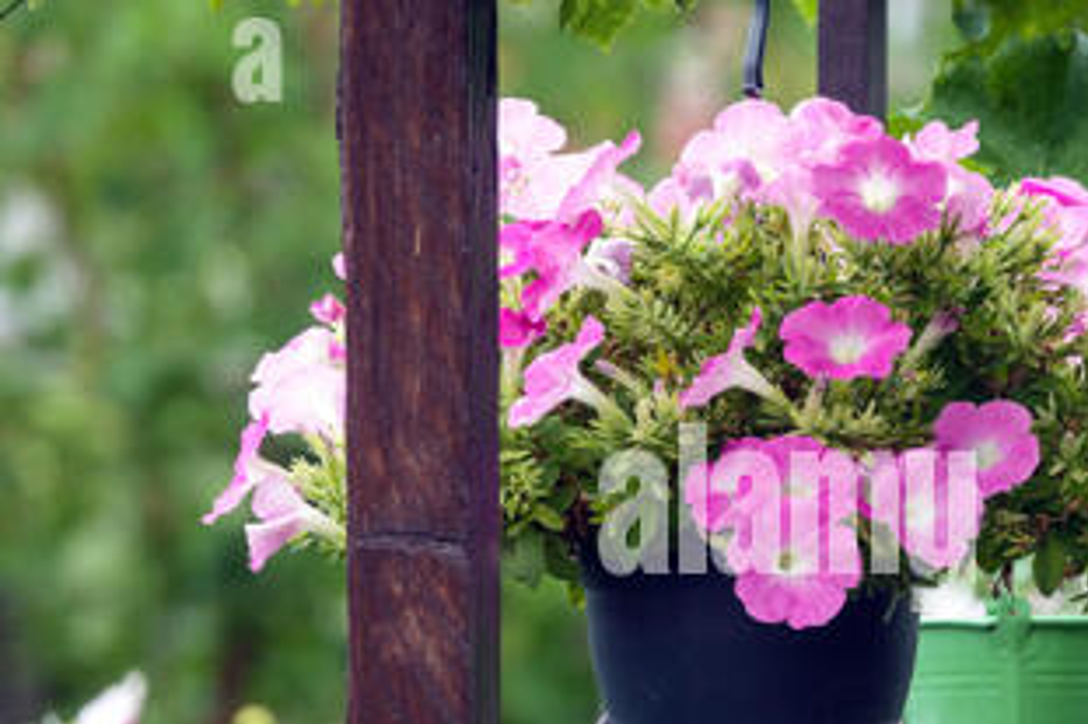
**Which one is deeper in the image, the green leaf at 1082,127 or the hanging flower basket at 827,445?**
green leaf

